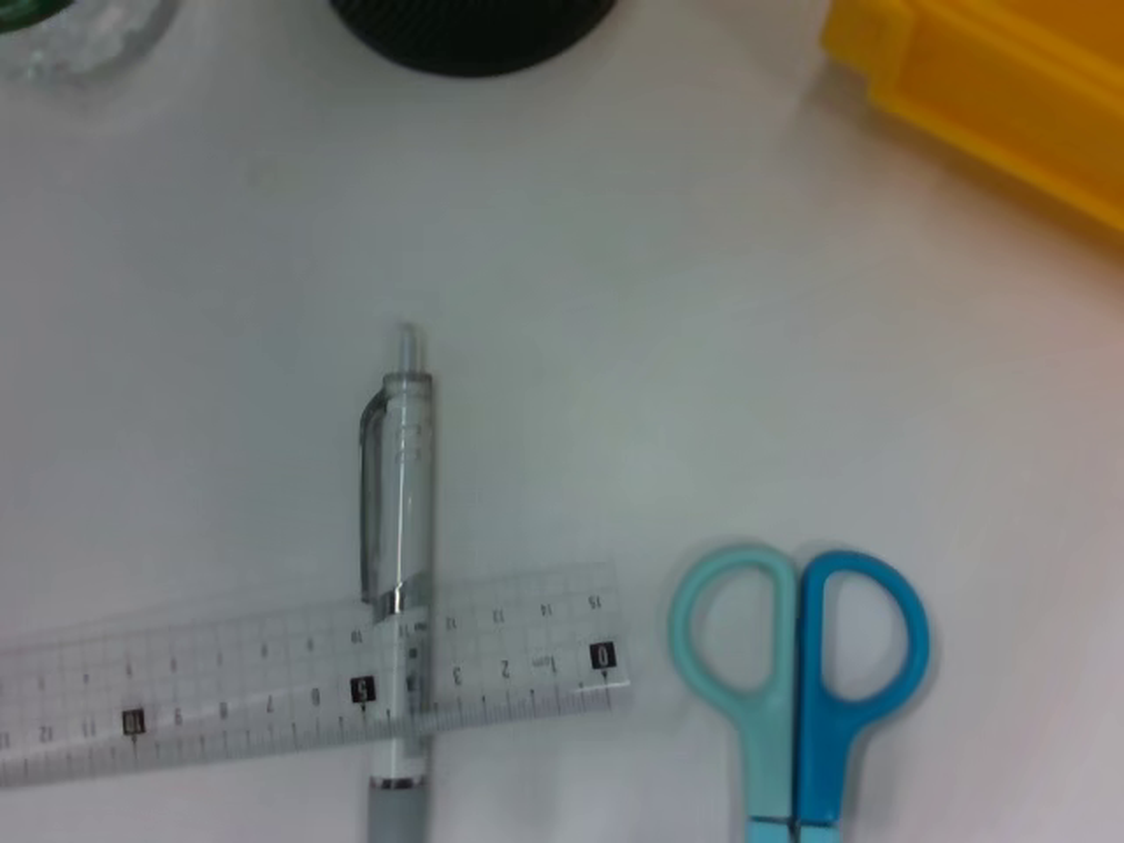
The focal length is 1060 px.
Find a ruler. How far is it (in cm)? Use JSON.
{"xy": [524, 645], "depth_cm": 22.4}
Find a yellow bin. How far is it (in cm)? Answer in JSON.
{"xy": [1015, 79], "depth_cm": 18.8}
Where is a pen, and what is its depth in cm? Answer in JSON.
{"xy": [396, 425], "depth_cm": 23.0}
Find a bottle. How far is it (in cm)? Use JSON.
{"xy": [57, 43], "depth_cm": 25.0}
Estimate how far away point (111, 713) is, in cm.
23.0
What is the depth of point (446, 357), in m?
0.238
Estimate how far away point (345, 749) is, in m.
0.226
